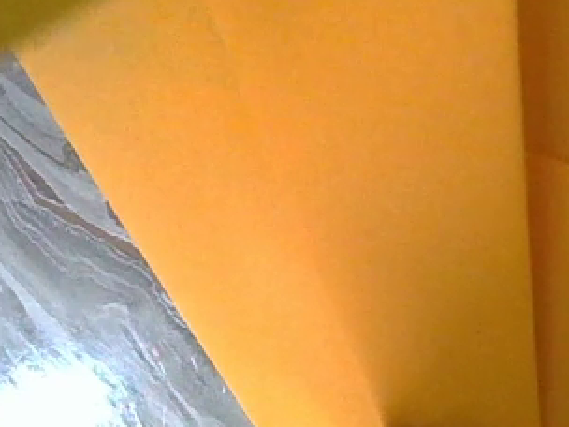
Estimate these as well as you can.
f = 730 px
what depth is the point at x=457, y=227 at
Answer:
69 millimetres
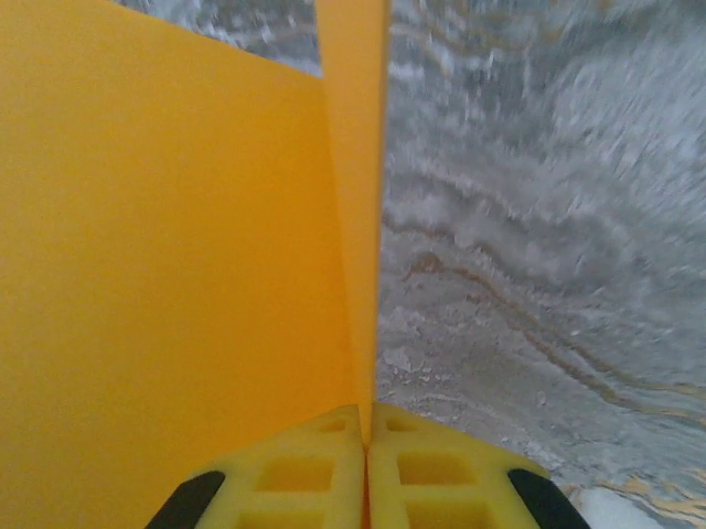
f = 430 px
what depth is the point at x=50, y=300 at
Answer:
100 millimetres
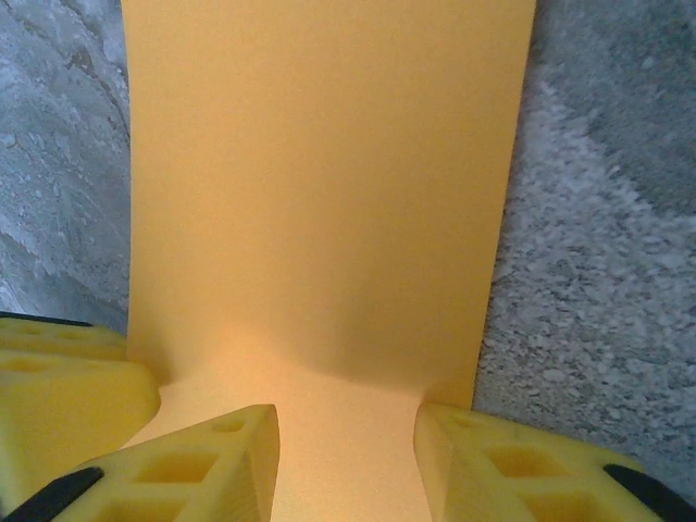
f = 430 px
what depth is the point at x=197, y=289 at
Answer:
120 millimetres
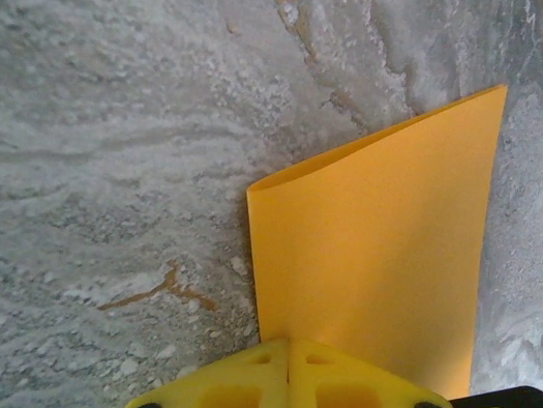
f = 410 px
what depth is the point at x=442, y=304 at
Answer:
136 millimetres
